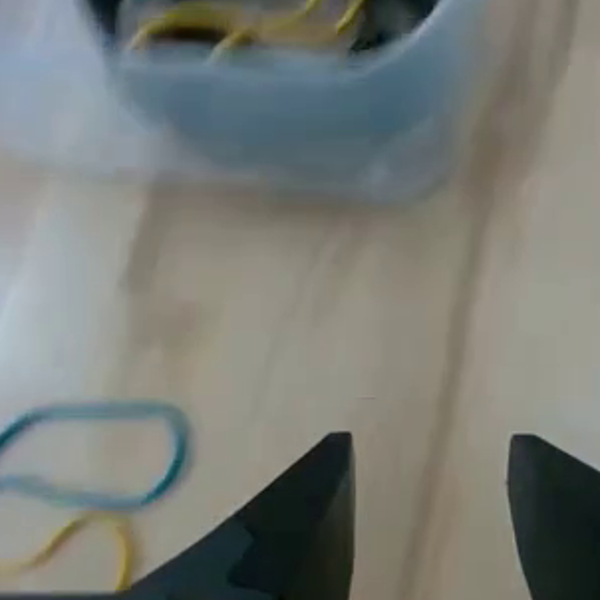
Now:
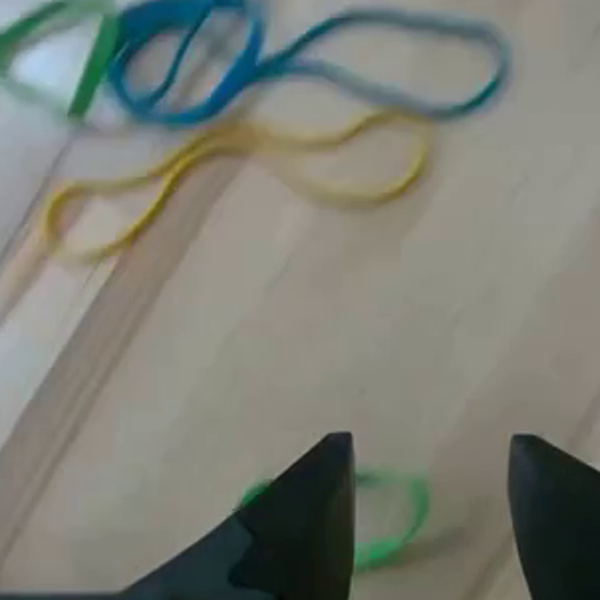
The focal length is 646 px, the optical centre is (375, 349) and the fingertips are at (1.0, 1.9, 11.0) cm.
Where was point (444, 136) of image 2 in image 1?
[141, 521]
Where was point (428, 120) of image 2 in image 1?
[123, 513]
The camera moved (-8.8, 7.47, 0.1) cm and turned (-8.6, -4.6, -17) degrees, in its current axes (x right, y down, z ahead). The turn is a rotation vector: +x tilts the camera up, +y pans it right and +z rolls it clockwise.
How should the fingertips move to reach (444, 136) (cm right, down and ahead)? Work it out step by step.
Same point in image 1: (141, 521)
Lens distortion: small
With the camera's turn undone = (141, 521) rotated by (8.6, 4.6, 17) degrees = (178, 354)
Parallax in x = 178 - 444 = -266 px
Pixels from centre = 178 - 375 = -197 px
Depth = (focal length * move right - pixels from centre * move ahead) / parallax = (646 * (-8.8) - (-197) * 0.1) / (-266) = (-5684.8 - (-19.7)) / (-266) = -5665.1 / (-266) = 21.3 cm
Right of the camera = (x - centre x) * depth / focal length = (444 - 375) * 21.3 / 646 = 2.3 cm
Down from the camera = (y - centre y) * depth / focal length = (136 - 349) * 21.3 / 646 = -7.0 cm
From the fingertips = (right, down, depth) - fingertips = (2.3, -7.0, 21.3) - (1.0, 1.9, 11.0) = (1.3, -8.9, 10.3) cm
Between the fingers? no
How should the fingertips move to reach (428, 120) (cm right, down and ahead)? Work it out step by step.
Same point in image 1: (123, 513)
Lens distortion: small
With the camera's turn undone = (123, 513) rotated by (8.6, 4.6, 17) degrees = (163, 342)
Parallax in x = 163 - 428 = -265 px
Pixels from centre = 163 - 375 = -212 px
Depth = (focal length * move right - pixels from centre * move ahead) / parallax = (646 * (-8.8) - (-212) * 0.1) / (-265) = (-5684.8 - (-21.2)) / (-265) = -5663.6 / (-265) = 21.4 cm
Right of the camera = (x - centre x) * depth / focal length = (428 - 375) * 21.4 / 646 = 1.8 cm
Down from the camera = (y - centre y) * depth / focal length = (120 - 349) * 21.4 / 646 = -7.6 cm
From the fingertips = (right, down, depth) - fingertips = (1.8, -7.6, 21.4) - (1.0, 1.9, 11.0) = (0.8, -9.5, 10.4) cm
Between the fingers? no
